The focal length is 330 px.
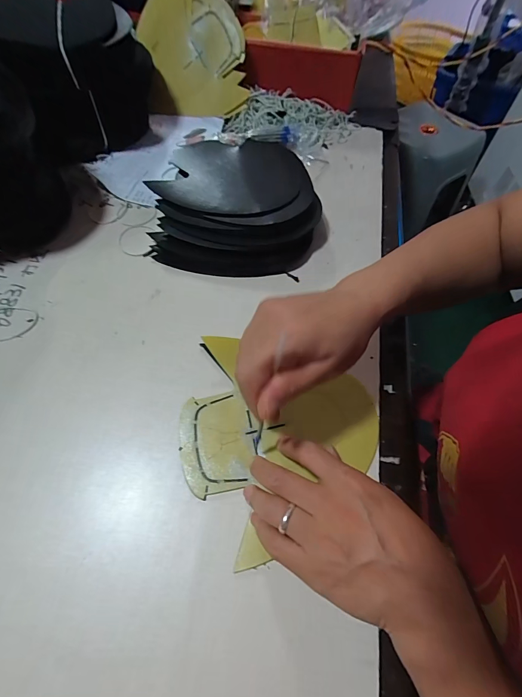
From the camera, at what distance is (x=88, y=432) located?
0.309 metres

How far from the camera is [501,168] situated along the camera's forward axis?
3.948 ft

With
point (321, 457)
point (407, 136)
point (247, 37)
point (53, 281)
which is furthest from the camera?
point (407, 136)

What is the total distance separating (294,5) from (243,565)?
0.747 m

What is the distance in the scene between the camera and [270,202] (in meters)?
0.402

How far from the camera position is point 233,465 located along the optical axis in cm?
29.1

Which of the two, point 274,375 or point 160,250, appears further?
point 160,250

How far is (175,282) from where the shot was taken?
15.64 inches

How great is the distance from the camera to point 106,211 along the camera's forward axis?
1.498 ft

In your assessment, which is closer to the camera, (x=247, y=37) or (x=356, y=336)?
(x=356, y=336)

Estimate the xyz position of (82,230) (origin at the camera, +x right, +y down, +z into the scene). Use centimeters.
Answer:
(-23.3, -15.4, 43.8)

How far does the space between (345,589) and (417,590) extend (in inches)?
1.66

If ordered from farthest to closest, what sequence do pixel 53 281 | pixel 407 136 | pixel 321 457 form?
pixel 407 136
pixel 53 281
pixel 321 457

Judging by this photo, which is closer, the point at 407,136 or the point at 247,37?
the point at 247,37

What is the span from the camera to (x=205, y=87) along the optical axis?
1.697ft

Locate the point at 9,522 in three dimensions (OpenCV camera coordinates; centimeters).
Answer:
(-20.5, 14.2, 27.2)

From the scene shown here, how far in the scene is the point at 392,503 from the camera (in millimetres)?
230

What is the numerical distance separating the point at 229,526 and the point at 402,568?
0.131 m

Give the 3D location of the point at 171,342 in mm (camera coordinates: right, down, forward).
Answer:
(-95, -6, 357)

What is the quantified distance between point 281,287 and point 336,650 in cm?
33.0

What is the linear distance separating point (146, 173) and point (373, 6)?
433mm

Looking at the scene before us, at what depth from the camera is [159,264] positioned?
409mm

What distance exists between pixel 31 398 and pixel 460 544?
0.370 meters
